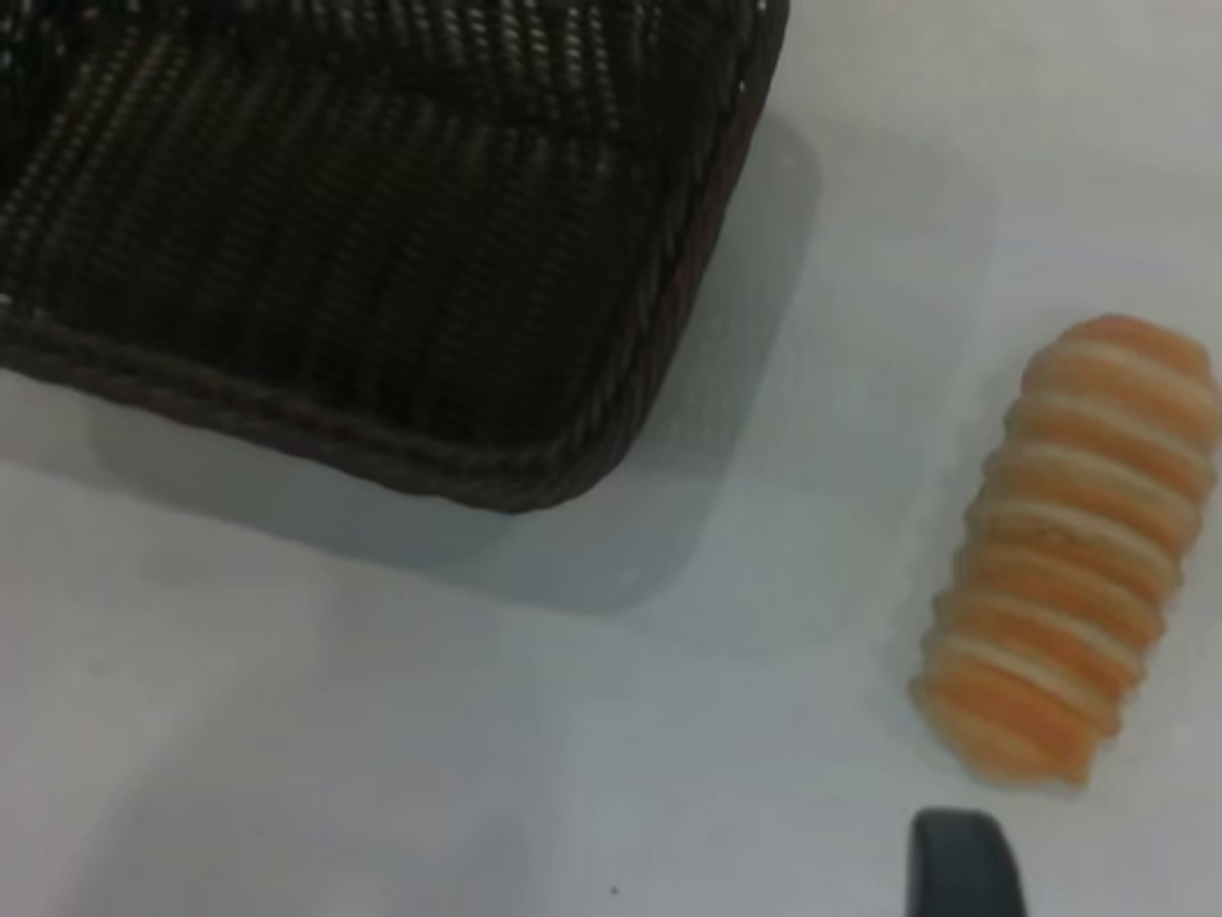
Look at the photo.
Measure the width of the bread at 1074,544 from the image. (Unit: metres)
About 0.063 m across.
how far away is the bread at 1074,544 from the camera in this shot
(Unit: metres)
Depth: 0.394 m.
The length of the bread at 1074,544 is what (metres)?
Roughly 0.148 m.
